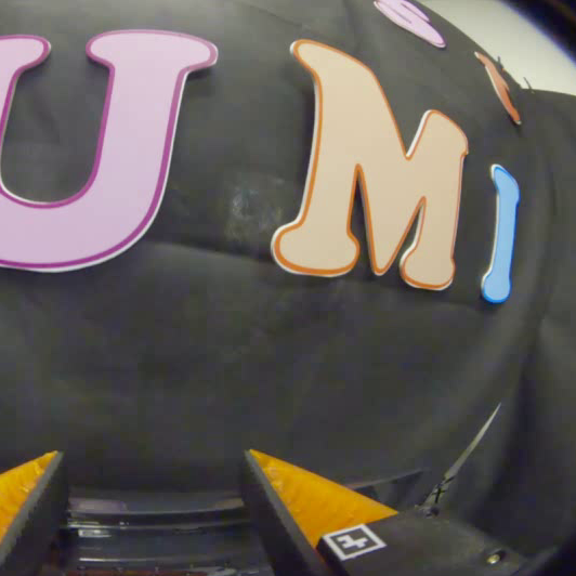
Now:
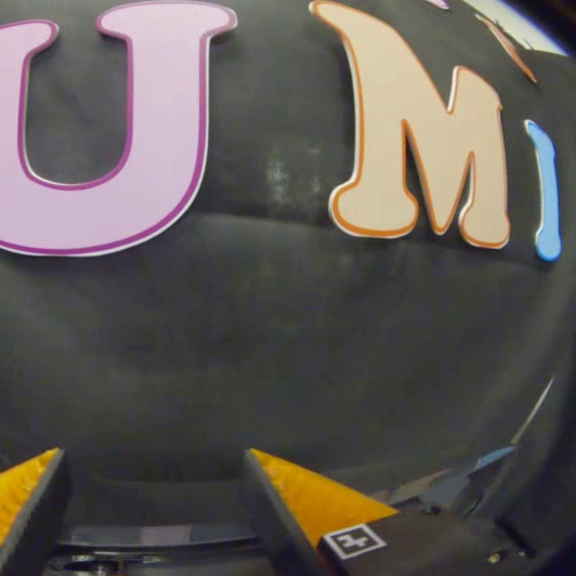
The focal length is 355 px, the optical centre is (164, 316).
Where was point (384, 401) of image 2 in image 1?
[316, 423]
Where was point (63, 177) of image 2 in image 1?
[31, 194]
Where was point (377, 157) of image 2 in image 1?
[324, 200]
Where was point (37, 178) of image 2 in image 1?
[6, 192]
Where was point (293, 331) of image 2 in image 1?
[230, 355]
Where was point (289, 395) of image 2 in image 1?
[223, 413]
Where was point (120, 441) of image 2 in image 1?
[62, 447]
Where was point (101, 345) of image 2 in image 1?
[50, 356]
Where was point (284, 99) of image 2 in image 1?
[248, 138]
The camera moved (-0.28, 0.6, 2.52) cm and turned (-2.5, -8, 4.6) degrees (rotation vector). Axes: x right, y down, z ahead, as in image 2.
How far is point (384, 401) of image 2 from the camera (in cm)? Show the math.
In image 1: (316, 423)
Lens distortion: too large to triangulate
Estimated depth ≈ 36.3 cm
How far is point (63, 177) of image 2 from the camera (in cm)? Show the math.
In image 1: (31, 194)
Lens distortion: too large to triangulate
Estimated depth ≈ 28.4 cm
